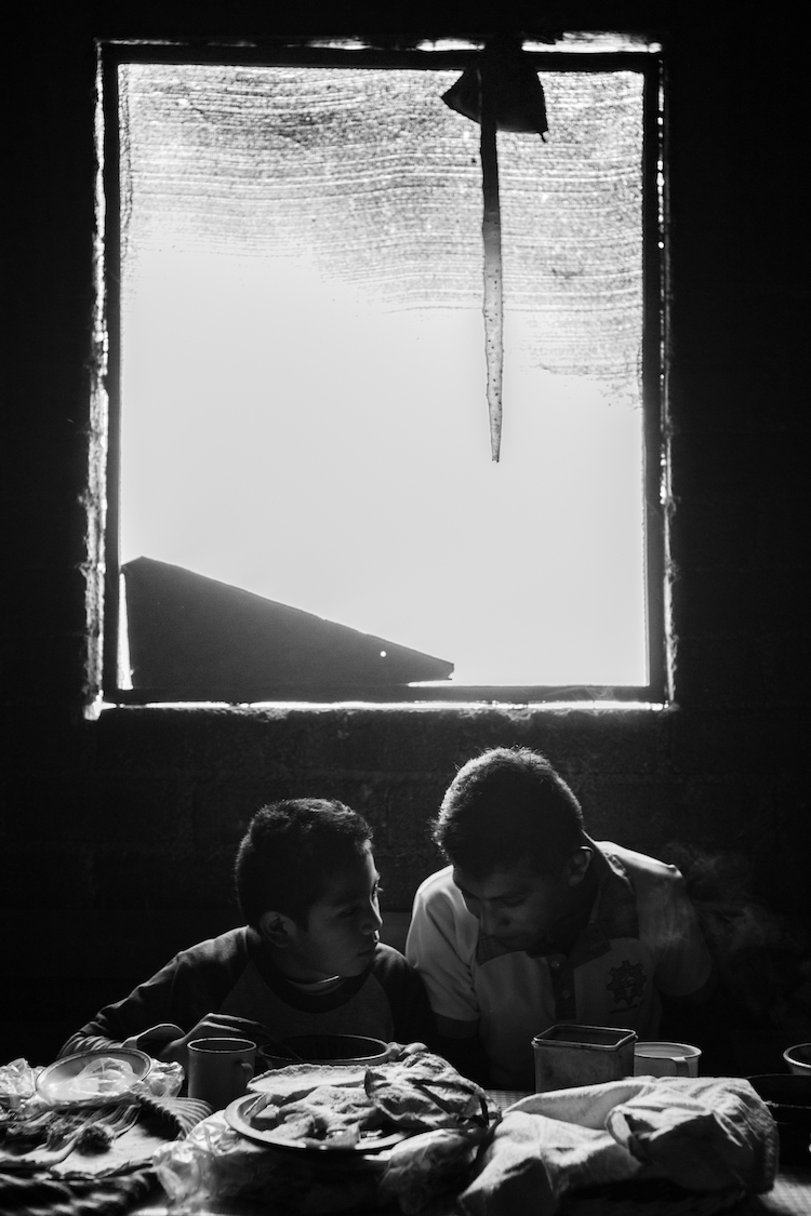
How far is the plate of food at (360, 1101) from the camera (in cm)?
137.1
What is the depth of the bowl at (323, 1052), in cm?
165.0
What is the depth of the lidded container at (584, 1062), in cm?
150.8
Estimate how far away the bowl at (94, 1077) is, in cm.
161.8
